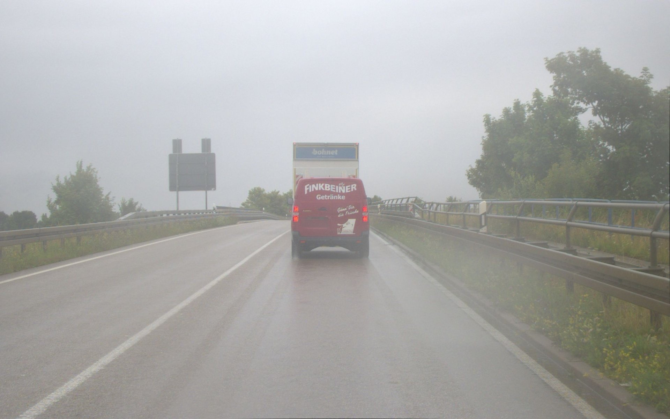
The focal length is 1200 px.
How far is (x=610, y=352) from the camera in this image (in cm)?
990

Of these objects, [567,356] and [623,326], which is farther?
[623,326]

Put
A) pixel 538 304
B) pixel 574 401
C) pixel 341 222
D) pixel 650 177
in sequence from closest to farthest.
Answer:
pixel 574 401
pixel 538 304
pixel 341 222
pixel 650 177

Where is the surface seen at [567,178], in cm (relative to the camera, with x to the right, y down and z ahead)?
(874, -97, 4452)

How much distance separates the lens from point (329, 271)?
27361 millimetres

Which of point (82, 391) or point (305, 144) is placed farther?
point (305, 144)

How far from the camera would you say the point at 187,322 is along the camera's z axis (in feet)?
45.7

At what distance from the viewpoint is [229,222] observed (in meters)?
64.4

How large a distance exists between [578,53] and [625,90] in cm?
206

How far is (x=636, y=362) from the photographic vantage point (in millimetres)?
8674

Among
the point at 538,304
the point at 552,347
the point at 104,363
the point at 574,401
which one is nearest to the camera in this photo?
the point at 574,401

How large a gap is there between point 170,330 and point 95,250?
1649cm

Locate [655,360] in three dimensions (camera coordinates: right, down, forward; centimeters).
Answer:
(267, 127, 991)

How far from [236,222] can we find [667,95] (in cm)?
3413

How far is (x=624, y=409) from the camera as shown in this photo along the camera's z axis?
8265 millimetres

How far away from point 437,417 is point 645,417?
4.50ft

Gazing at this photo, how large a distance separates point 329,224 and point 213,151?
50.3m

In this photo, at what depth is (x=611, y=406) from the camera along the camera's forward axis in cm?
843

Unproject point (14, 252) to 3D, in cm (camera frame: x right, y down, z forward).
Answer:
(-665, 98, 2496)

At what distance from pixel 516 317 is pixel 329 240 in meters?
13.7

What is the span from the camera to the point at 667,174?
37.1m

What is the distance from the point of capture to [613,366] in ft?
30.5
